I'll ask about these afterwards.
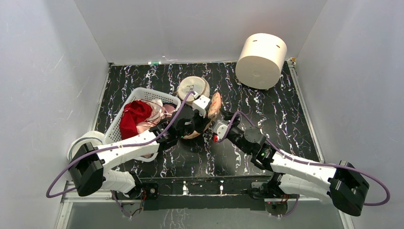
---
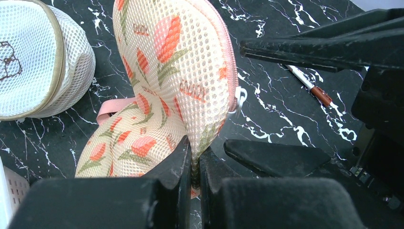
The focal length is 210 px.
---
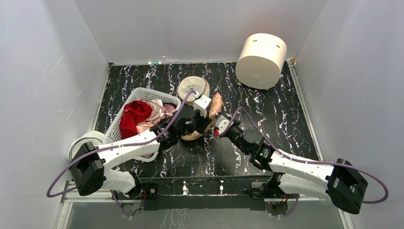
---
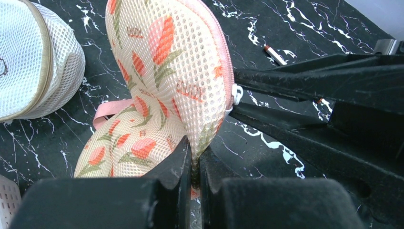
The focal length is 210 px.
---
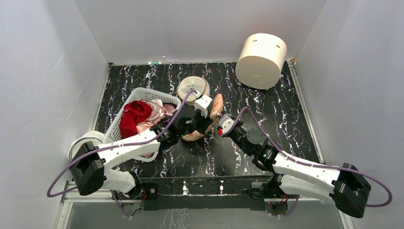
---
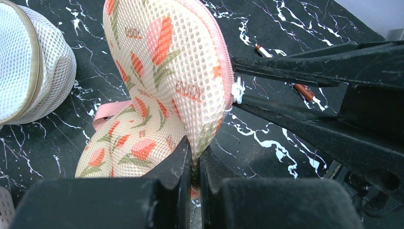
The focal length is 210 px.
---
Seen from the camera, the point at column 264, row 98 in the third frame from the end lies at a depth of 14.1 inches.
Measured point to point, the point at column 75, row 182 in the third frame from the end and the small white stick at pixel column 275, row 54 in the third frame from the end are 15.8 inches apart.
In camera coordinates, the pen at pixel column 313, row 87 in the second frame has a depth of 14.4 inches.
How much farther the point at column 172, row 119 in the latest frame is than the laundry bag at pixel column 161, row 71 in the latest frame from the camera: 1.0 inches.
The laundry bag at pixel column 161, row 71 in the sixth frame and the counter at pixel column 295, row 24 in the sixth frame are 16.4 inches apart.
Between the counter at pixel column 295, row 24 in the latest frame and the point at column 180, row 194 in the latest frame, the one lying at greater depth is the counter at pixel column 295, row 24 in the latest frame.
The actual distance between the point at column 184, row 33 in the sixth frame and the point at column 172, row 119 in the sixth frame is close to 2.3 inches.
